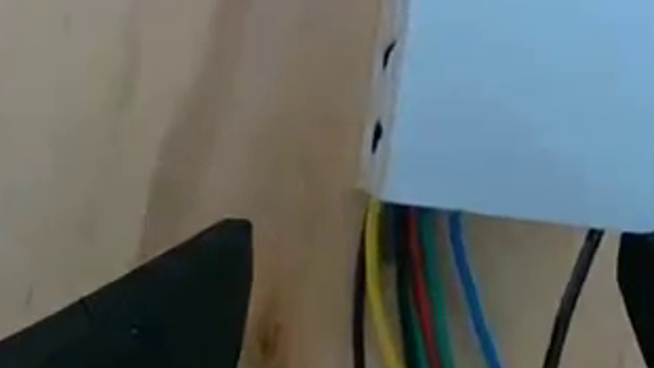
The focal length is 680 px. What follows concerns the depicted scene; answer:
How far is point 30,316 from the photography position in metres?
0.14

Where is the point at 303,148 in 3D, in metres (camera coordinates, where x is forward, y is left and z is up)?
(0.143, 0.005, 0.008)

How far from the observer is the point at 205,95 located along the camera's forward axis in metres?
0.14

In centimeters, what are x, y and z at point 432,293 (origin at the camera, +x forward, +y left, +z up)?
(14.2, -2.2, -2.2)

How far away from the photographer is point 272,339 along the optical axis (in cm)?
14.4

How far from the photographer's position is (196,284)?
8.1cm

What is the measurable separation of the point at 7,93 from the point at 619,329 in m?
0.12

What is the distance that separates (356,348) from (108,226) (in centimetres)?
5.7

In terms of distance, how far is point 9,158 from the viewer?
0.463 feet

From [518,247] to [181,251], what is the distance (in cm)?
7.9

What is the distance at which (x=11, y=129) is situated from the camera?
141mm

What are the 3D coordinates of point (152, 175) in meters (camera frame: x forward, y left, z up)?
(0.143, 0.036, 0.002)

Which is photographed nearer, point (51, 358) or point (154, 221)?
point (51, 358)

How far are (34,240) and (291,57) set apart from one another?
0.06 metres

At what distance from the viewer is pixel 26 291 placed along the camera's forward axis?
0.14 m

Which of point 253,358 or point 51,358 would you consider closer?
point 51,358

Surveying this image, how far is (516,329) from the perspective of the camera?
5.61 inches

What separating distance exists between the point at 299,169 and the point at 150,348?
78mm

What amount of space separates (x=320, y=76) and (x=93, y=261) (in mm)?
60

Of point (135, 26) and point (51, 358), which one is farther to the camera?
point (135, 26)

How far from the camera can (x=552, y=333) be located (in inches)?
5.62
